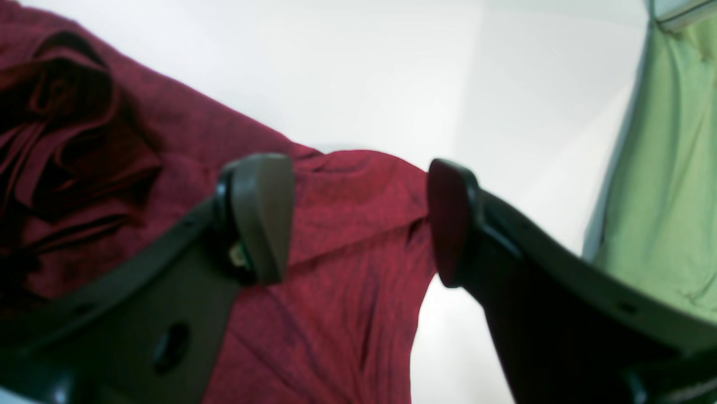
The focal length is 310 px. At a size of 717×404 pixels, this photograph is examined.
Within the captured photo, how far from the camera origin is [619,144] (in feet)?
0.86

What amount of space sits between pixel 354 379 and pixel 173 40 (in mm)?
222

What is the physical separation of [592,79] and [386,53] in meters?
0.19

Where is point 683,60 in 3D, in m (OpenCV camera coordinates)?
(0.292, -0.128, 0.271)

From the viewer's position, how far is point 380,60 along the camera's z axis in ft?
0.68

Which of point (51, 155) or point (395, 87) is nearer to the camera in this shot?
point (51, 155)

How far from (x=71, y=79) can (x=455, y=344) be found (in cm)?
27.1

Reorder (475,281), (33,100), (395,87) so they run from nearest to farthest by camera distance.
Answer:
(475,281) → (33,100) → (395,87)

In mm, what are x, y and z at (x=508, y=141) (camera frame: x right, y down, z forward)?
(112, -46, 231)

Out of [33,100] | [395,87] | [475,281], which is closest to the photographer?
[475,281]

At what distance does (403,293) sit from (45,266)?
0.628 feet

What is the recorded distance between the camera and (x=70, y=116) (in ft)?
0.50

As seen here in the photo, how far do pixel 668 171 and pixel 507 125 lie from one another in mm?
159

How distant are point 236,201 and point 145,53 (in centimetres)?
15.2

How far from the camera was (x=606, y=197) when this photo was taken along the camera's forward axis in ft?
0.83

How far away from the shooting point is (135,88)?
0.16 m

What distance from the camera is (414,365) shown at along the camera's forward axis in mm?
199

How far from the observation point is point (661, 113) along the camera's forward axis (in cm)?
26.2

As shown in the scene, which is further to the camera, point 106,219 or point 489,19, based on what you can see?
point 489,19

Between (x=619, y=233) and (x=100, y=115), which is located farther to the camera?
(x=619, y=233)

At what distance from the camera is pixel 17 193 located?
14.4 centimetres

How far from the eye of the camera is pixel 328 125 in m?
0.19

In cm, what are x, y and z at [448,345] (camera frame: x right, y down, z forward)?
(6.1, 9.7, 20.8)
